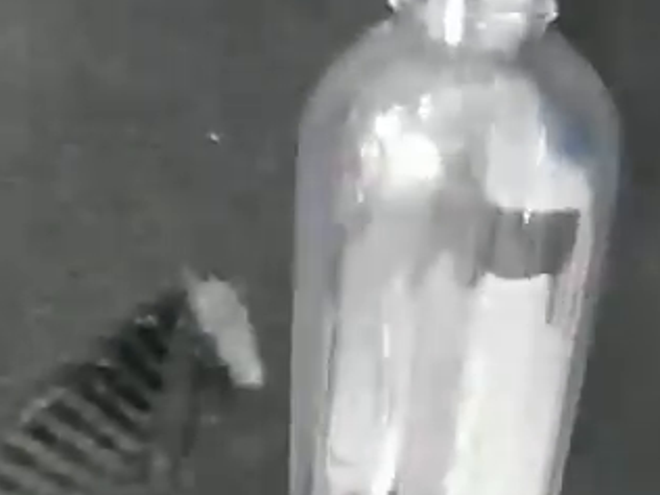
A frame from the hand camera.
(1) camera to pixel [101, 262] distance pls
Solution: 6.2 in
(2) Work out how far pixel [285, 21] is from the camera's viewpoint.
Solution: 5.4 in
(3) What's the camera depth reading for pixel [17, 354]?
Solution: 6.6 in
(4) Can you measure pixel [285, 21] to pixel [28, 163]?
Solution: 1.9 in
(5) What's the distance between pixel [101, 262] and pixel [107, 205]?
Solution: 0.4 in
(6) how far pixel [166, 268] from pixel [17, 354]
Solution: 1.3 in
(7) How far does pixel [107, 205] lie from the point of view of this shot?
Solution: 6.0 in
